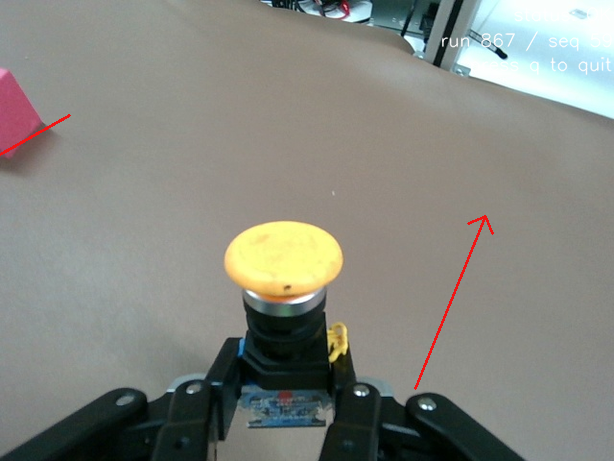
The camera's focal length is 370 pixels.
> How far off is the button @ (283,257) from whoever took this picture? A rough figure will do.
120 mm
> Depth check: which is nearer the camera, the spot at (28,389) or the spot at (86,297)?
the spot at (28,389)
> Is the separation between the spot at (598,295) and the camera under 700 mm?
yes
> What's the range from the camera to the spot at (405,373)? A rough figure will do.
262 mm
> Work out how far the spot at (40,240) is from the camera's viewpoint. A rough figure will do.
309 mm
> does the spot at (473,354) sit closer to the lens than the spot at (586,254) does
yes
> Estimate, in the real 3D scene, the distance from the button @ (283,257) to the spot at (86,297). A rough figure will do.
233 mm
